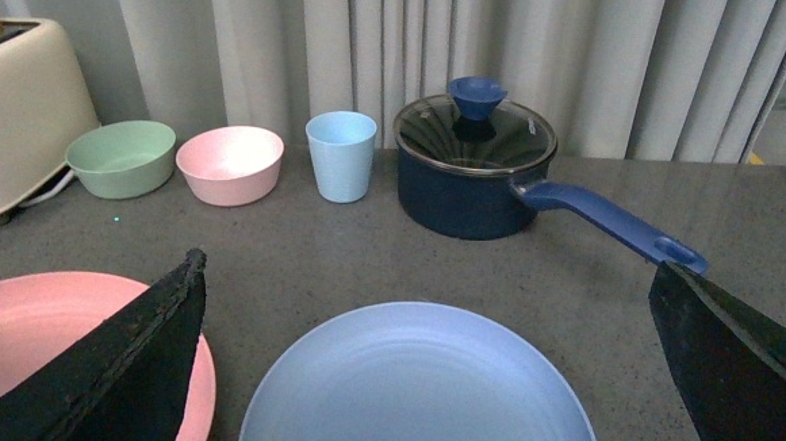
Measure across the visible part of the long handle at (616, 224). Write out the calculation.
Actual span ≈ 17.1 cm
Opposite edges: (524, 182), (707, 266)
Span in pixels = √((707 − 524)² + (266 − 182)²) = 201 px
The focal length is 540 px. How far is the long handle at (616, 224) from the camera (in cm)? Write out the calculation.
Depth = focal length × actual span / span in pixels = 540 × 17.1 / 201 = 45.9 cm
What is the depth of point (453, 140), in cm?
54.8
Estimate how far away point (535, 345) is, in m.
0.429
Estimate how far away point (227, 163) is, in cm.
64.4
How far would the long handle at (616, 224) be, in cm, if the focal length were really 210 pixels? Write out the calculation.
Depth = focal length × actual span / span in pixels = 210 × 17.1 / 201 = 17.9 cm
